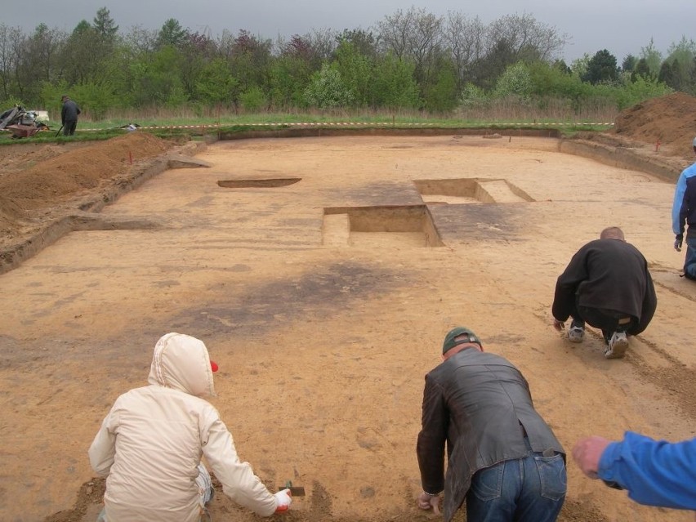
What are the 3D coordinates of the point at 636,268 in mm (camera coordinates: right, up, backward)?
(2288, -58, -4969)

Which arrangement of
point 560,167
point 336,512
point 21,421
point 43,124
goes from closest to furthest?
point 336,512
point 21,421
point 560,167
point 43,124

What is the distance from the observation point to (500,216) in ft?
36.0

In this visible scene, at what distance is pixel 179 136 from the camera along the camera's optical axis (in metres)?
21.8

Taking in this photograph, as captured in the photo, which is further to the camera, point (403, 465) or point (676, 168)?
point (676, 168)

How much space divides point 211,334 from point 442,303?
2466 mm

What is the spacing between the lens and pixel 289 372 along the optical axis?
17.2ft

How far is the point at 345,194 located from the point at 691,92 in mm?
36508

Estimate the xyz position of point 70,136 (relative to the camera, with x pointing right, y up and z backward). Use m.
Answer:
(-9.34, 4.18, -21.12)

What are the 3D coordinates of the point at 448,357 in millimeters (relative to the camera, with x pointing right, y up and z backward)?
(482, -461, -2998)

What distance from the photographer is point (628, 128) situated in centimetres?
2086

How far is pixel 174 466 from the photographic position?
2.61m

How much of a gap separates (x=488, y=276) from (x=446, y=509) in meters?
5.21

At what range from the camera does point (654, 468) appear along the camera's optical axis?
1938 mm

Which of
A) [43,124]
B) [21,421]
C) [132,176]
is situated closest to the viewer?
[21,421]

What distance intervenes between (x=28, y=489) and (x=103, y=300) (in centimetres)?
350

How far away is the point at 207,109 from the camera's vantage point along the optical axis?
31656mm

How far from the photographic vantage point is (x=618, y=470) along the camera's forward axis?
201 cm

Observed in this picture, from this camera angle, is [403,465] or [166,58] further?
[166,58]

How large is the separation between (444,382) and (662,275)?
5937 millimetres

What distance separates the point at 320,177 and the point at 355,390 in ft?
34.3

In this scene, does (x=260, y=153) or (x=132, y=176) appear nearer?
(x=132, y=176)

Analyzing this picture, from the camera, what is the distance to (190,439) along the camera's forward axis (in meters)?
2.63
